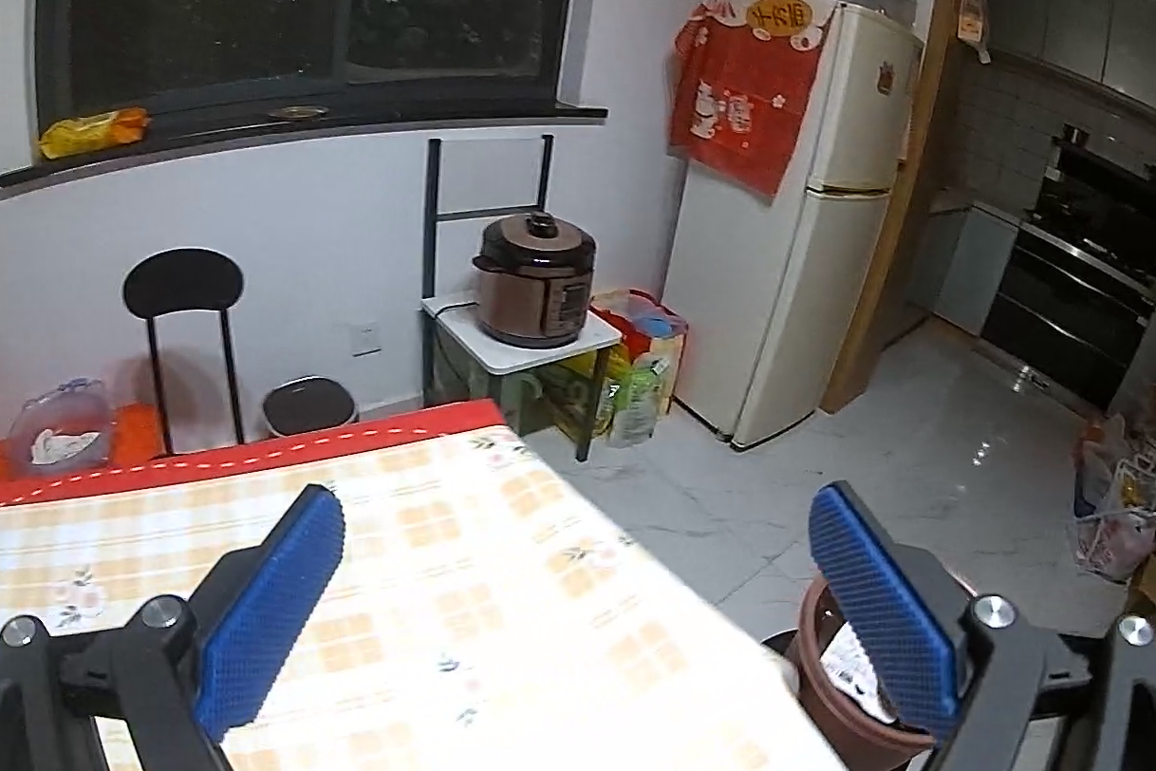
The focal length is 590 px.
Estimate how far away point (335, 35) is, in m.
1.188
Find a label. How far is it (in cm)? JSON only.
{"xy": [775, 13], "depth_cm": 134.1}
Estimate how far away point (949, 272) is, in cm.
278.9
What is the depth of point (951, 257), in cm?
273.7
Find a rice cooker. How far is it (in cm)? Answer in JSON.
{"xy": [532, 266], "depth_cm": 126.5}
